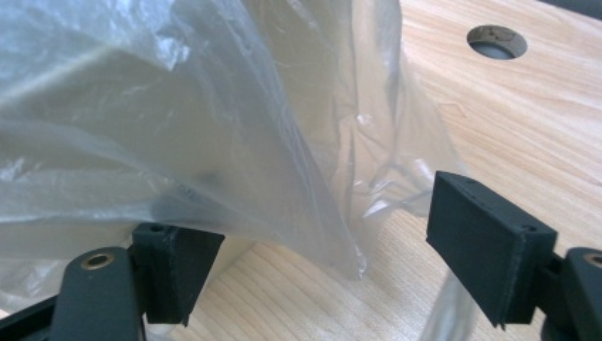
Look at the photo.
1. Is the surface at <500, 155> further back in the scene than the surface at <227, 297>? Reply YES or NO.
YES
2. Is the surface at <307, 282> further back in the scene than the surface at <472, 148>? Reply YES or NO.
NO
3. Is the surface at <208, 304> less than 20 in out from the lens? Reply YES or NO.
YES
